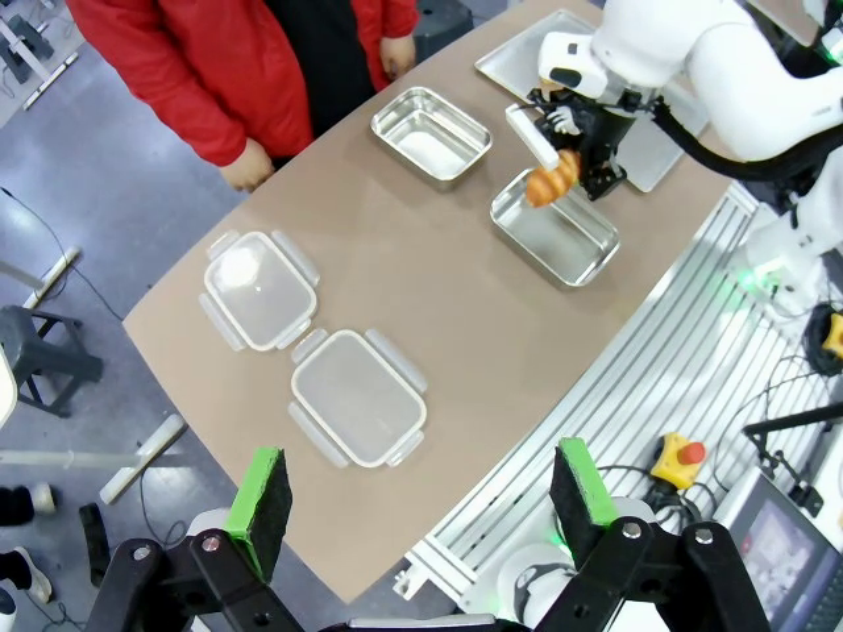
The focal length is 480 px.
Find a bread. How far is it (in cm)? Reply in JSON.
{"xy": [545, 184], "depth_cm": 55.2}
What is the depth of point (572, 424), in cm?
79.4
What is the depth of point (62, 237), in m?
1.78
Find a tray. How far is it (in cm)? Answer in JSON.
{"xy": [648, 154], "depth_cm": 77.5}
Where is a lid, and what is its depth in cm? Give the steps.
Position in the image: (349, 389)
Endpoints: (312, 351), (401, 443)
Apparent size = sqrt((401 - 312)**2 + (443 - 351)**2) = 128 px
True size ~ 18.9 cm
Depth = focal length * true size / apparent size = 480 * 18.9 / 128 = 70.9 cm
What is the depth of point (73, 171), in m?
1.88
